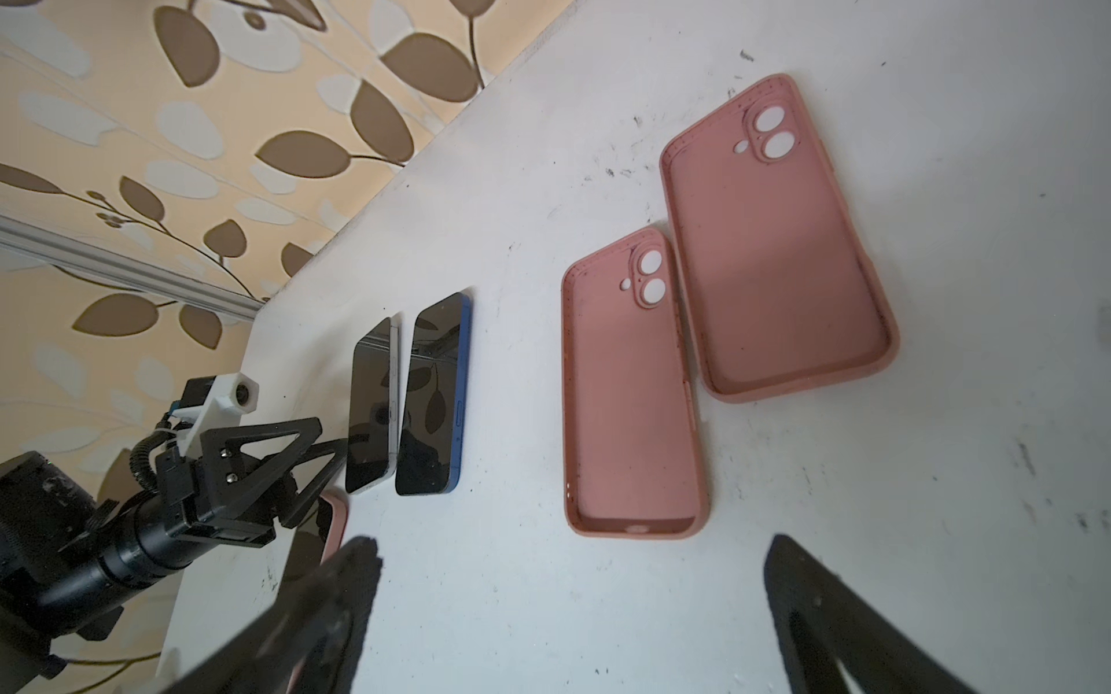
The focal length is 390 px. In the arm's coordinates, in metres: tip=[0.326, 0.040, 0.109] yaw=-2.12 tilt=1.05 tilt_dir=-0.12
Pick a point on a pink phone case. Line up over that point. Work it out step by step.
Pink phone case: pixel (634, 480)
Where the gripper would land: (700, 547)
Error right in the picture ≈ -0.027 m
Error up in the picture ≈ 0.027 m
Picture right, in the arm's axes = (cos(yaw), sin(yaw)) = (cos(-2.12), sin(-2.12)) = (-0.522, -0.853)
Picture up, in the arm's axes = (-sin(yaw), cos(yaw)) = (0.853, -0.522)
Move = error right × picture right + error up × picture up = -0.027 × (-0.522, -0.853) + 0.027 × (0.853, -0.522) = (0.037, 0.009) m
Goal = tip + move = (0.326, 0.040) + (0.037, 0.009) = (0.363, 0.049) m
Length of the move = √(0.037² + 0.009²) = 0.038 m
Already lined up (within 0.02 m)? 0.038 ≥ 0.02, so no
